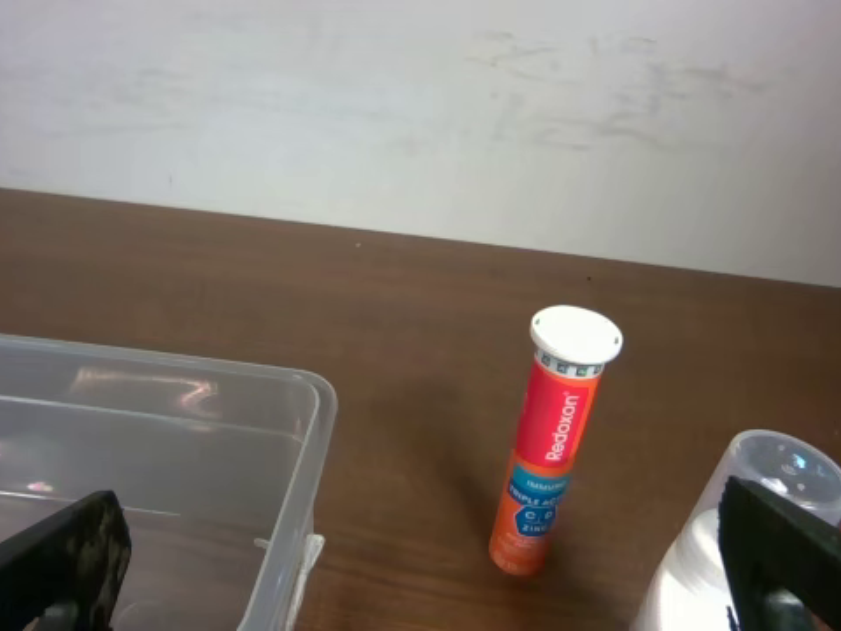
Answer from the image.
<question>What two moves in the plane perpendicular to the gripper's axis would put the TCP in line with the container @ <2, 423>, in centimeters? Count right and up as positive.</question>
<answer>-18.9, -8.7</answer>
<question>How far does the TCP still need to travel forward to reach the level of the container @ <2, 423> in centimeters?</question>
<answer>14.8</answer>
